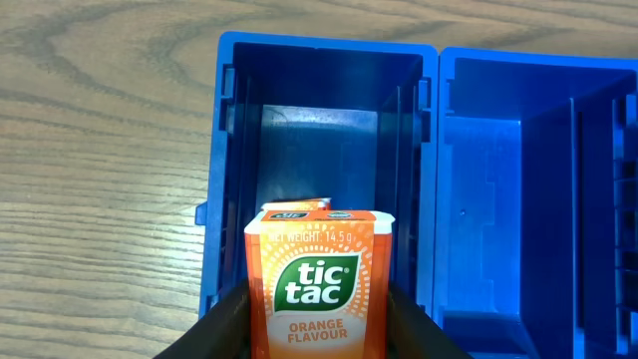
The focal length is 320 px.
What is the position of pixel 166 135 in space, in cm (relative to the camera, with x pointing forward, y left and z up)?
(22.4, 10.1, 3.2)

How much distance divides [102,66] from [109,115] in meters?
0.04

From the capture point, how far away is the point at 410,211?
0.15 m

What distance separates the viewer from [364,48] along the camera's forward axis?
0.472 ft

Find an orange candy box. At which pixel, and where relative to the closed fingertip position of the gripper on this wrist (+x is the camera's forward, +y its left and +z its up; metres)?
[319, 284], offset (-0.026, -0.001, 0.013)

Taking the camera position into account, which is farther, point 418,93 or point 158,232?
point 158,232

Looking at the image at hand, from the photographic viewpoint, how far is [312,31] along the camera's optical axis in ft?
0.77

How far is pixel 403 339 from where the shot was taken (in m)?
0.06

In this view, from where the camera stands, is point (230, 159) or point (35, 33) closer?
point (230, 159)

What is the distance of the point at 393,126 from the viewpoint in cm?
18.7

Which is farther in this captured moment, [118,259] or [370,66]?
[118,259]

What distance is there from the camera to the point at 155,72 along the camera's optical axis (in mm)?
227

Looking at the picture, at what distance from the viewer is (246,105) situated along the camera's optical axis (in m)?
0.17

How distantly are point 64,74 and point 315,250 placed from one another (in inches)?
9.87

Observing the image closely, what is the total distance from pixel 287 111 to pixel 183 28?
99 mm

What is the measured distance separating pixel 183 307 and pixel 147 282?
30 mm

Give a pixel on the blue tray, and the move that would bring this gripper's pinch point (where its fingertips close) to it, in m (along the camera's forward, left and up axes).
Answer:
(430, 179), offset (0.042, -0.050, 0.036)

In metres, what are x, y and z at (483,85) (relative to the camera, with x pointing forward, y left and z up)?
(0.174, -0.093, 0.052)

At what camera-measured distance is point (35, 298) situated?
8.33 inches
